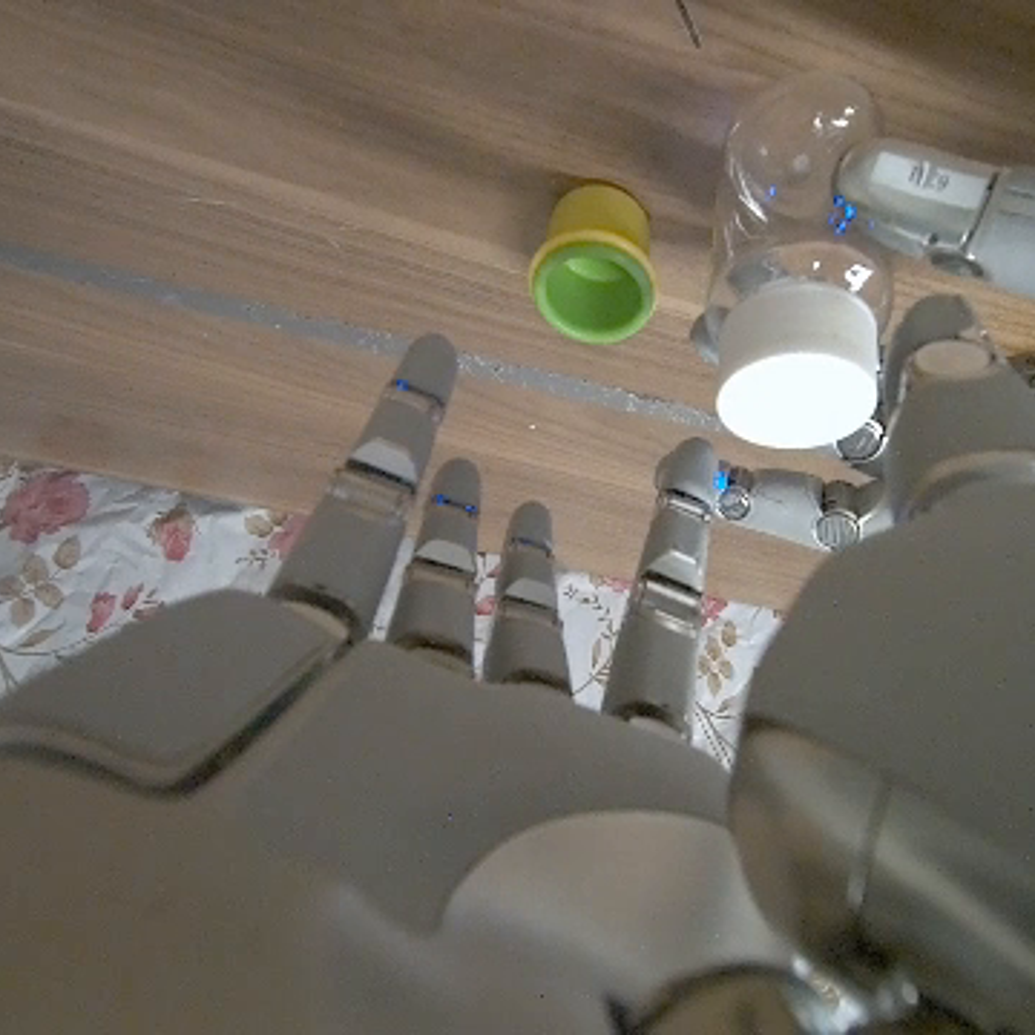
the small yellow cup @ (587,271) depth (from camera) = 26.6 cm
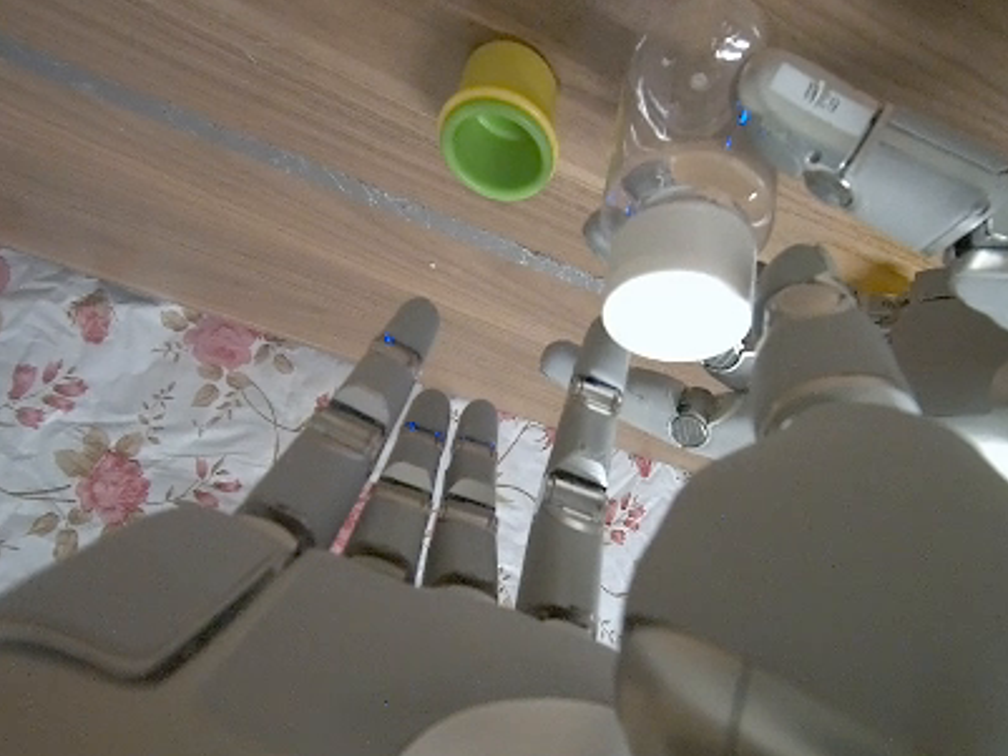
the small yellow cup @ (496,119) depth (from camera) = 24.5 cm
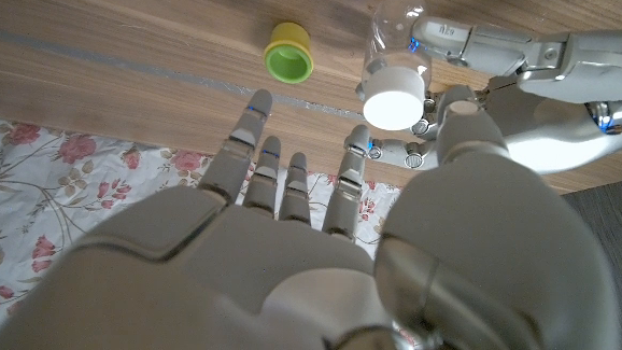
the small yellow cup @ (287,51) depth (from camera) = 25.5 cm
